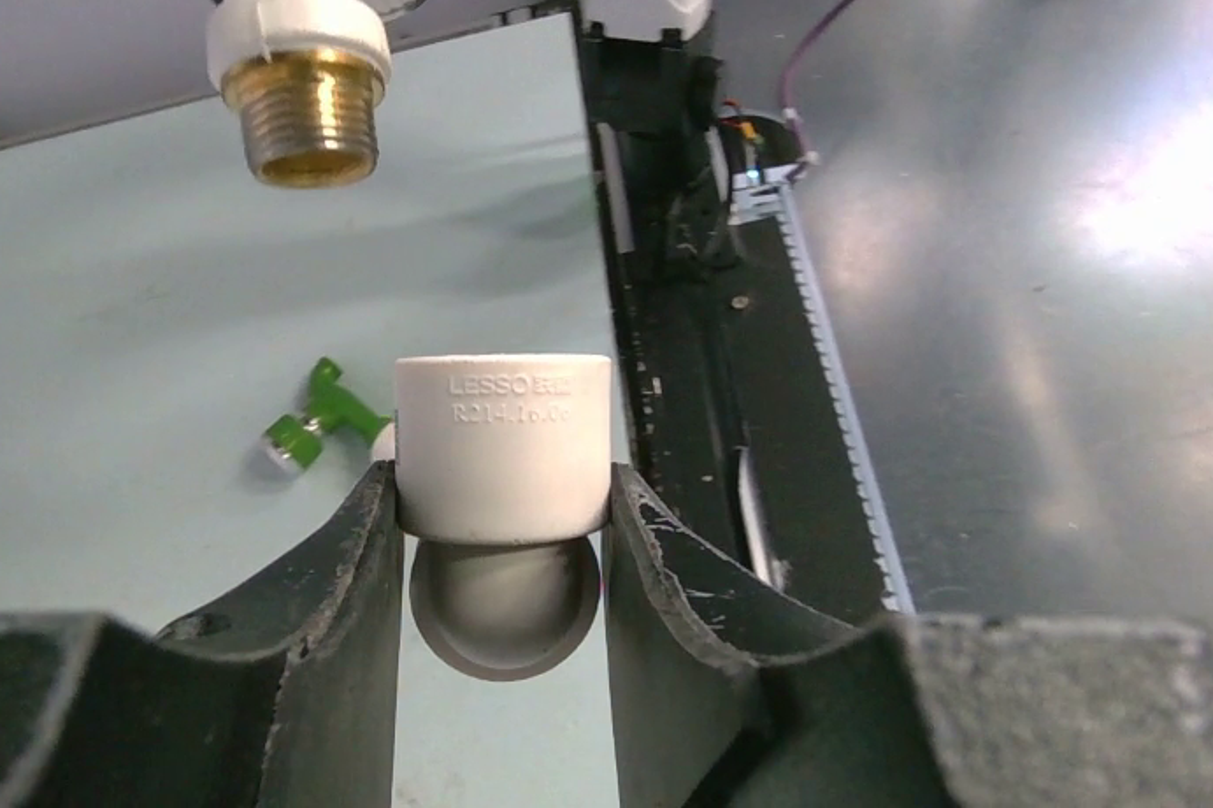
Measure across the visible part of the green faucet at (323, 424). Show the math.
True span ≈ 6.8 cm
Opposite edges: (282, 466), (353, 395)
Apparent span = sqrt((353 - 282)^2 + (466 - 395)^2) = 100 px
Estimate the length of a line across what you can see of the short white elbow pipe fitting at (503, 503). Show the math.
True span ≈ 5.4 cm
Opposite edges: (503, 355), (503, 680)
Apparent span = 680 - 355 = 325 px
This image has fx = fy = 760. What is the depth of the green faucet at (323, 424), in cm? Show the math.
Distance = focal length * true span / apparent span = 760 * 6.8 / 100 = 51.7 cm
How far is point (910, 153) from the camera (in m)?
0.554
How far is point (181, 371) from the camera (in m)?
0.611
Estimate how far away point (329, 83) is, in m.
0.108
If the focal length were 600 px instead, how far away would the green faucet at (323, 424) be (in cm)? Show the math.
Distance = focal length * true span / apparent span = 600 * 6.8 / 100 = 40.8 cm
